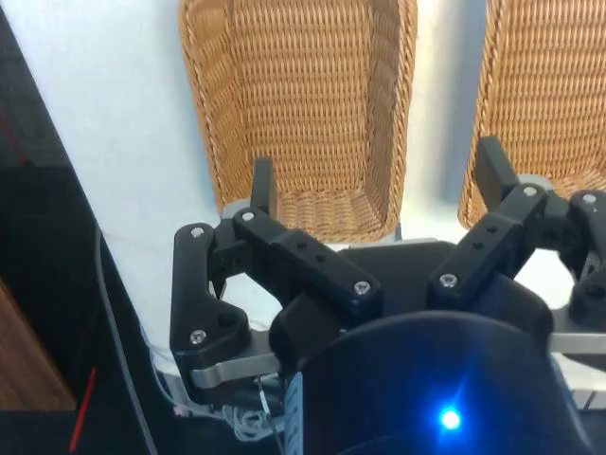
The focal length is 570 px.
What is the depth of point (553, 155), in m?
0.63
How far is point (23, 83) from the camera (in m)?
1.28
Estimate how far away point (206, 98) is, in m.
0.53
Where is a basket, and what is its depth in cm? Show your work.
Pixel: (301, 81)
Edges: (199, 121), (406, 121)
Size in the image = 406 − 199 = 207 px
Physical size ≈ 19.5 cm
Distance from the camera = focal length × physical size ÷ size in the image = 570 × 19.5 ÷ 207 = 53.7 cm
